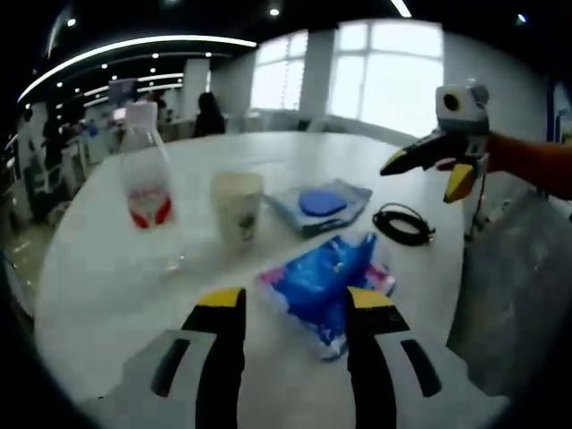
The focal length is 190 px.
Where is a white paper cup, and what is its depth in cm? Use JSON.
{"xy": [237, 192], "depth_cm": 19.2}
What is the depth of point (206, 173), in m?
0.44
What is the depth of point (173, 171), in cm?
44.6
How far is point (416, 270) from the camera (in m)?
0.22
